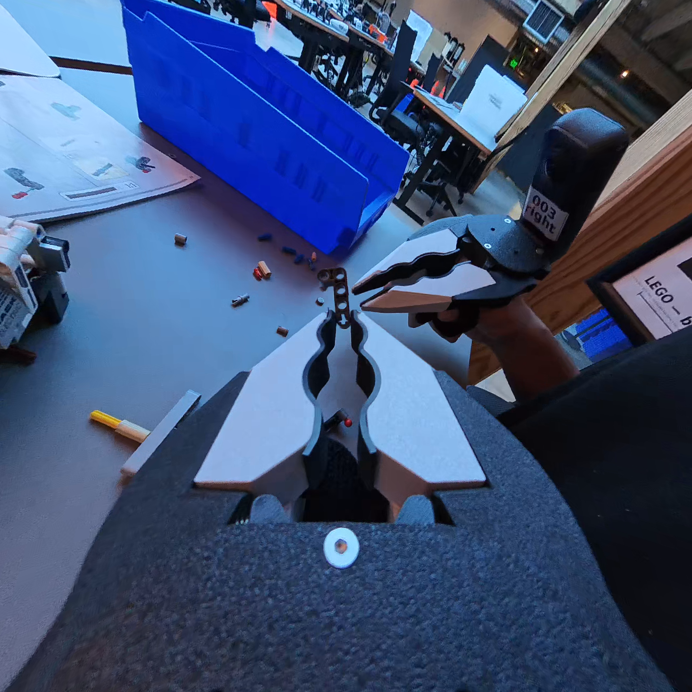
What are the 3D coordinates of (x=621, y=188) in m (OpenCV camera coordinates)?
(0.488, -0.278, 0.514)

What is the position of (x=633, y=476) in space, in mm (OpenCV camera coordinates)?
(190, 87, 192)

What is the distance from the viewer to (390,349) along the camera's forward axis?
0.11m

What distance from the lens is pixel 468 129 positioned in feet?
7.62

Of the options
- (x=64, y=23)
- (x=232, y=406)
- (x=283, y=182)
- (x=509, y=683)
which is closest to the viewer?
(x=509, y=683)

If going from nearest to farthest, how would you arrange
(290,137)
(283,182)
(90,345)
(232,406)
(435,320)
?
(232,406), (90,345), (435,320), (290,137), (283,182)

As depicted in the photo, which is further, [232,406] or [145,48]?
[145,48]

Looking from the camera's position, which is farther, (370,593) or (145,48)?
(145,48)

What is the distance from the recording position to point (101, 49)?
385 mm

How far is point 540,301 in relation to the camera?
0.66 m

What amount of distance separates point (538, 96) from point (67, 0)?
5.12 m

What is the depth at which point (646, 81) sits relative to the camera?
4630mm

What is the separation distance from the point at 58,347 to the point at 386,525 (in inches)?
8.38

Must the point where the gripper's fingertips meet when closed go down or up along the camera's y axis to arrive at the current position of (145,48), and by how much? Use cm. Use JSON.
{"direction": "up", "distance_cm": 27.0}

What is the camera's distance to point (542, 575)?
0.05 metres

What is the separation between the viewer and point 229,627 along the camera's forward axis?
0.04 metres

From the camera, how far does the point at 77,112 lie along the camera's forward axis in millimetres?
288

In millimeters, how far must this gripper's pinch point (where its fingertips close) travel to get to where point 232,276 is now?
161

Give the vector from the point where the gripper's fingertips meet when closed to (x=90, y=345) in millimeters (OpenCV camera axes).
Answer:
(-157, 14, 26)

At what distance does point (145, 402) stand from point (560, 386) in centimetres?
35.0

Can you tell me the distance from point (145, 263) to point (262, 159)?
168mm

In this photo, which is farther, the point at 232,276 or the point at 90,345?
the point at 232,276

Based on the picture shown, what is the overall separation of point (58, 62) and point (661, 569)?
0.69 meters

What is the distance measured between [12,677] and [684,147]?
0.85 m

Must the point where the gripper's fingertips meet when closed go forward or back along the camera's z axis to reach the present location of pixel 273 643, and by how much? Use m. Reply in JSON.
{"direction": "back", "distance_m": 0.113}

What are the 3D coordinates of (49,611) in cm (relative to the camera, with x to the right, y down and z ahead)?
(-11.9, 10.6, 11.6)

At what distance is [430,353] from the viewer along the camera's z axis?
345mm
